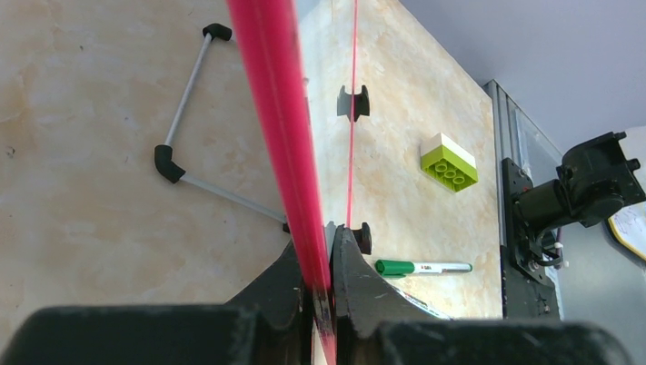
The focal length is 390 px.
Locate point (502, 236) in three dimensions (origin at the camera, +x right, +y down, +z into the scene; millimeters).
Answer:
(236, 71, 512)

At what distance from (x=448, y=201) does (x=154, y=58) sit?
343mm

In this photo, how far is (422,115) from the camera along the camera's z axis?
51.2 cm

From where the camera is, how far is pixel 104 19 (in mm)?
268

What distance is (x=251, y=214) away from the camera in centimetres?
27.9

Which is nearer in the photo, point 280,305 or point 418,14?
point 280,305

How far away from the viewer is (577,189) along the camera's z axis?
464mm

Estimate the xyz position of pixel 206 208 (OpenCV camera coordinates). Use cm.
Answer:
(-7.6, 1.7, 25.8)

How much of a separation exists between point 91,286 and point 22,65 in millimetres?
133

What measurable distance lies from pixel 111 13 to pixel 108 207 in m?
0.146

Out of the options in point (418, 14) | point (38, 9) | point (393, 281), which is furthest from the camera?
point (418, 14)

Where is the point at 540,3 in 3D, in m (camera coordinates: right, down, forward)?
(0.362, -0.299, 0.651)

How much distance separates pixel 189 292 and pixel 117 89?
13.8 cm

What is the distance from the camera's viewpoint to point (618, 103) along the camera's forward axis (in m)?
0.749

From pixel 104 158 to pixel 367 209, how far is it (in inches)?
8.64

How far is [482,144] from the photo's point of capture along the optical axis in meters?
0.599

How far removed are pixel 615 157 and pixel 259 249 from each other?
1.395 feet

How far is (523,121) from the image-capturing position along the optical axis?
77.5 centimetres

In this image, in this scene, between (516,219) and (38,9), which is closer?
(38,9)

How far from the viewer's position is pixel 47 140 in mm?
214

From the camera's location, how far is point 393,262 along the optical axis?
0.339 meters

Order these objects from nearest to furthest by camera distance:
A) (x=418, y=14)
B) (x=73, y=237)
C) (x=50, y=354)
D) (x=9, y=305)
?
(x=50, y=354) < (x=9, y=305) < (x=73, y=237) < (x=418, y=14)

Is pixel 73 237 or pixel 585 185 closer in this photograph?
pixel 73 237
